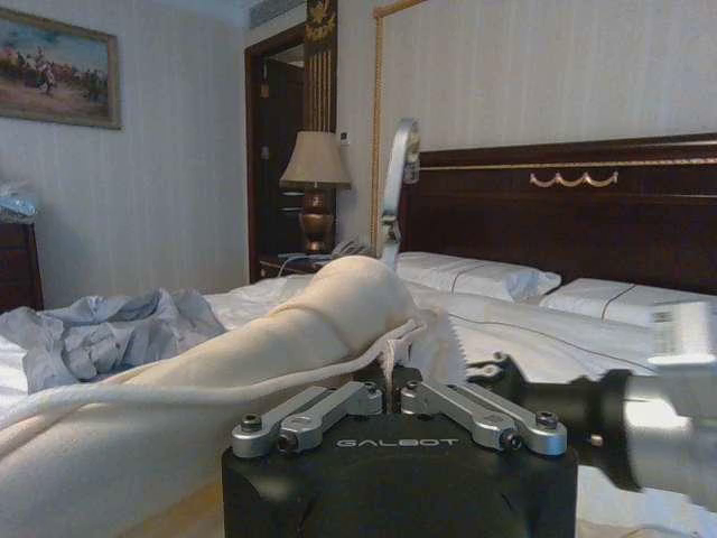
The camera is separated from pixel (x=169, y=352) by 97 cm.
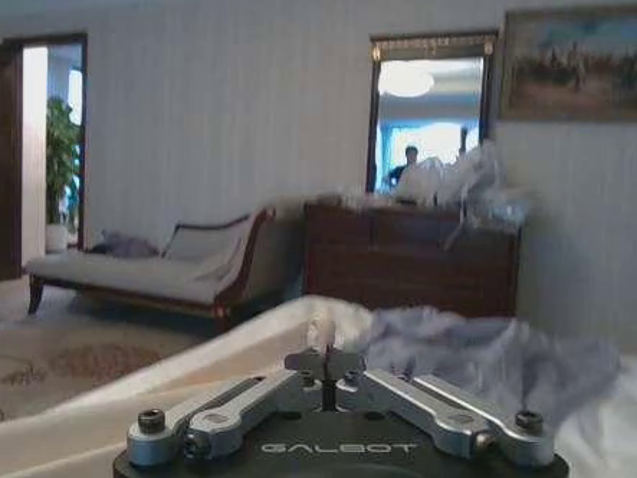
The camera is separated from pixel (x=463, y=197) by 285 cm.
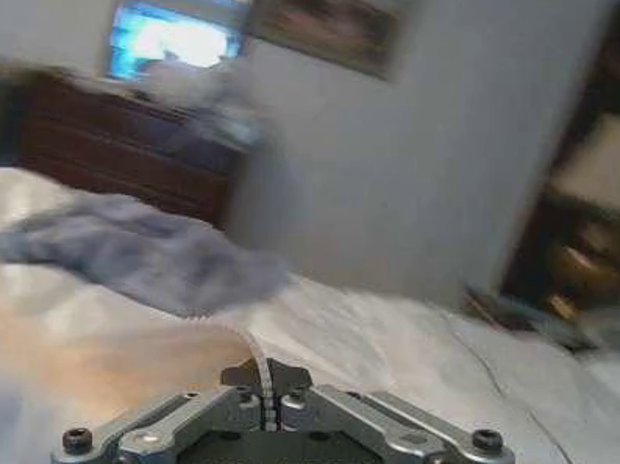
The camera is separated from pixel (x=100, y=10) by 333 cm.
